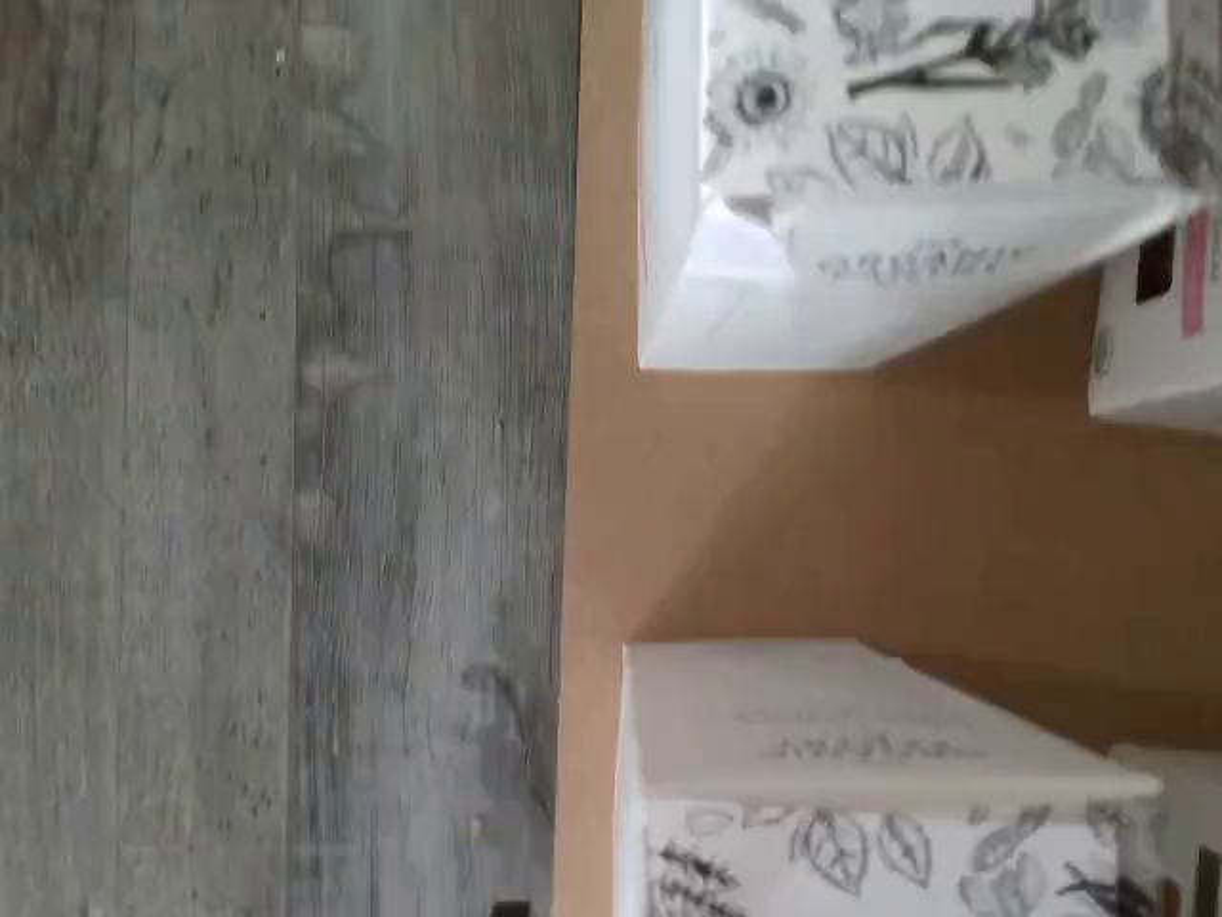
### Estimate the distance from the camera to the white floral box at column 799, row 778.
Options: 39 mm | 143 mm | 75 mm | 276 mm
143 mm

